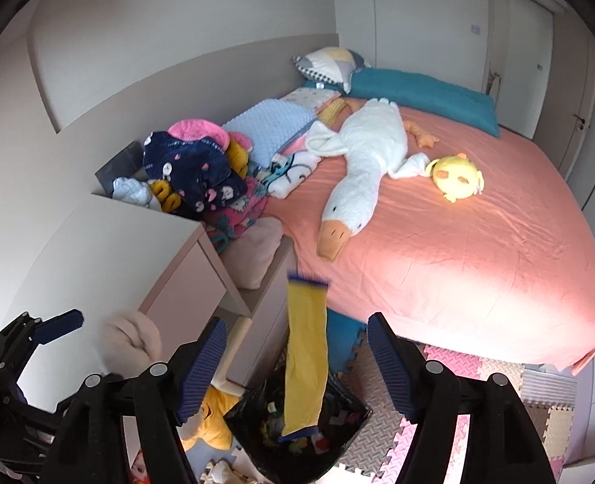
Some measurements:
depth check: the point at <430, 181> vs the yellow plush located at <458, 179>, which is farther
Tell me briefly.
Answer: It's the point at <430, 181>.
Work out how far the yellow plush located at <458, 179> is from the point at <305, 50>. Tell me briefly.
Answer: I'd say 144.2 cm.
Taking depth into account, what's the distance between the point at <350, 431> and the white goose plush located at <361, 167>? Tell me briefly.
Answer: Estimated: 86.4 cm.
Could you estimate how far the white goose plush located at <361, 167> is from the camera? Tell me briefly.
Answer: 72.9 cm or so.
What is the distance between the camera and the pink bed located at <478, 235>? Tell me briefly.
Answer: Its depth is about 63.8 cm.
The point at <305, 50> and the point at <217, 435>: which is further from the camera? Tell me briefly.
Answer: The farther one is the point at <305, 50>.
